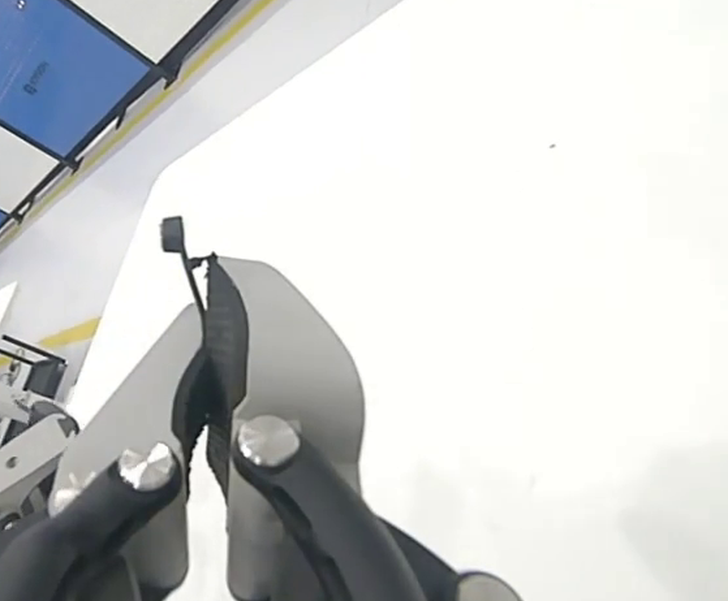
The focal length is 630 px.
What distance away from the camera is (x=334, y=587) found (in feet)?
0.24

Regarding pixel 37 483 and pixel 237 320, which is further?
pixel 37 483

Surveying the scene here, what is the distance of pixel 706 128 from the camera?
0.30 metres

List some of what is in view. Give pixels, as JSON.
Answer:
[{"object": "zip tie", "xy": [188, 258]}]

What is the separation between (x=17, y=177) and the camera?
3794 mm

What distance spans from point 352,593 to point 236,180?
0.56 m

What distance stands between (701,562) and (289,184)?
39.1 centimetres

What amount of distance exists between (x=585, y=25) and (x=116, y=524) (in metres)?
0.38

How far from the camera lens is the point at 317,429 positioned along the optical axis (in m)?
0.09

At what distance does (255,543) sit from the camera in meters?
0.09

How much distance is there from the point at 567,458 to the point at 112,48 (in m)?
3.37

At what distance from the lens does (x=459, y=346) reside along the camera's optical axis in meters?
0.33

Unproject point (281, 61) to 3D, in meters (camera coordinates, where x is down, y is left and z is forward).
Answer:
(-0.885, 0.310, 2.186)

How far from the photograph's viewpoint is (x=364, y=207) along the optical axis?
0.43m

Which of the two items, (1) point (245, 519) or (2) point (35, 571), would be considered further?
(1) point (245, 519)

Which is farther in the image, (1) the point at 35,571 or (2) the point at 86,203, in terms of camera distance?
(2) the point at 86,203

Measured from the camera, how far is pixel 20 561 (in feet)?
0.21

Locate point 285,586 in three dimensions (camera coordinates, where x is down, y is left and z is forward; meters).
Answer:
(0.041, 0.011, 0.083)
